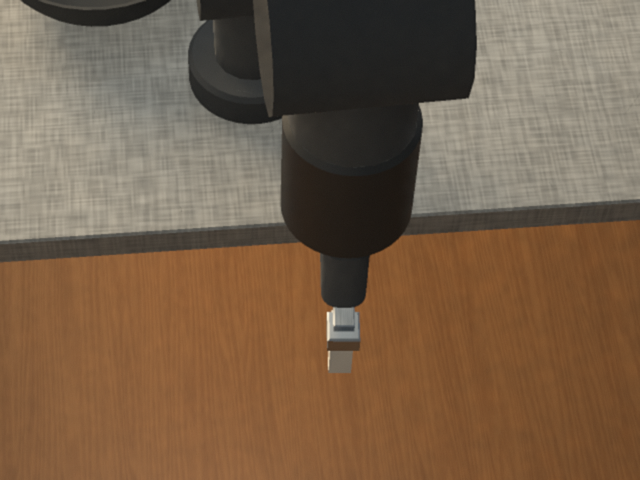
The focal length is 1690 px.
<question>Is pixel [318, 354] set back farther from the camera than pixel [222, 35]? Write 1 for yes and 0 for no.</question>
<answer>1</answer>
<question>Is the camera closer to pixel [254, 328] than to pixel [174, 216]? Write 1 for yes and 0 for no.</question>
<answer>0</answer>
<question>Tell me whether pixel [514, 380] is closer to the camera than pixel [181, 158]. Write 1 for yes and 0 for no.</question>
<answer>0</answer>
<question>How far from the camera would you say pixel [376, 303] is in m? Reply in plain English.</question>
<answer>Approximately 2.19 metres.</answer>
